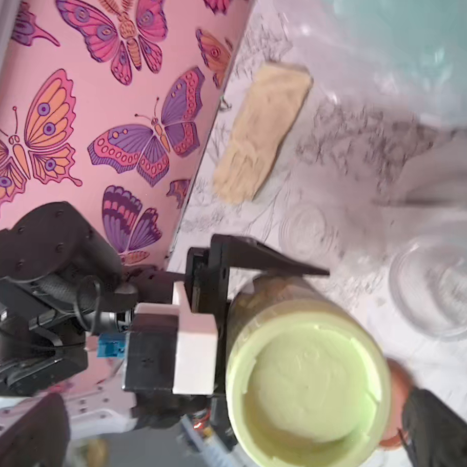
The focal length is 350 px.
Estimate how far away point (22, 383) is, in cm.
27.9
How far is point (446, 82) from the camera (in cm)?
21.8
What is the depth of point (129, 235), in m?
0.78
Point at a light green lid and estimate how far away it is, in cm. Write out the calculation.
Pixel: (307, 368)
Edge pixels: (226, 392), (389, 392)
Apparent span = 389 - 226 = 163 px
Real span ≈ 7.3 cm
Distance = focal length × real span / apparent span = 350 × 7.3 / 163 = 15.7 cm
